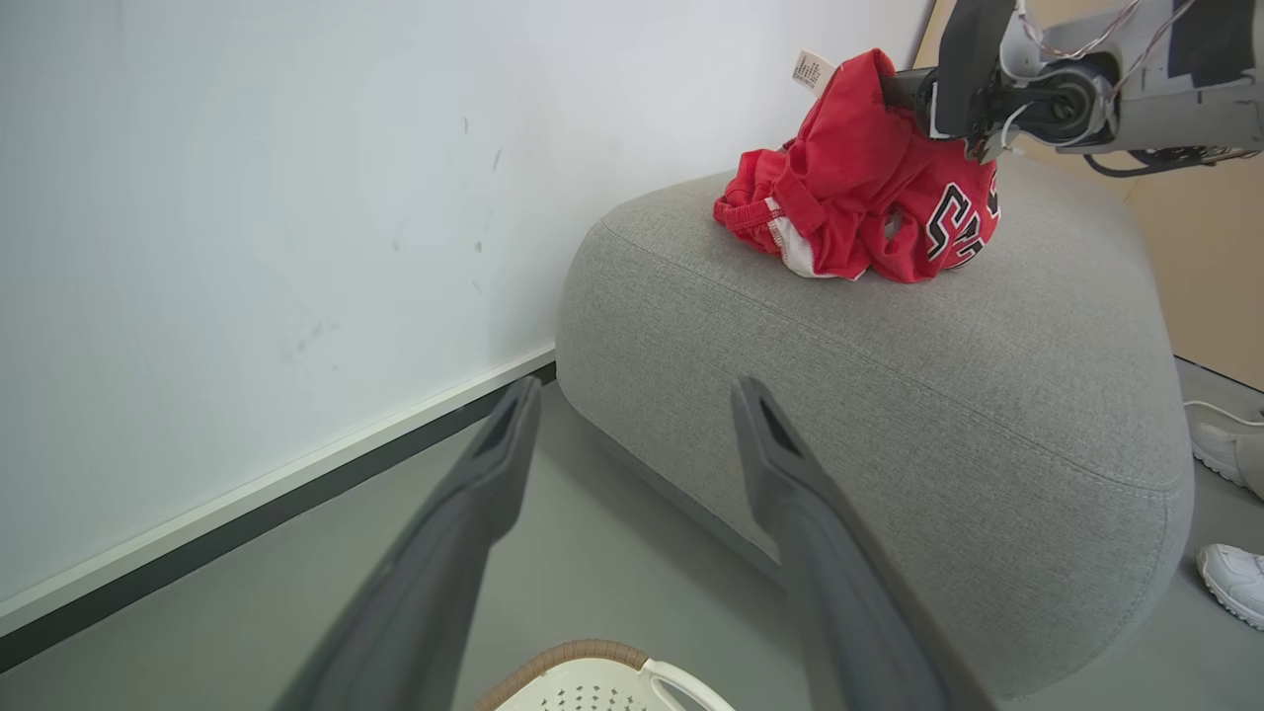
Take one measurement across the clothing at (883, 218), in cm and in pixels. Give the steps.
True size ≈ 15.4 cm
Opposite edges: (797, 134), (938, 271)
Size in pixels = √((938 - 797)² + (271 - 134)²) = 197 px
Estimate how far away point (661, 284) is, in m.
0.431
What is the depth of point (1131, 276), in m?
0.478
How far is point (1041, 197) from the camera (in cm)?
63.5
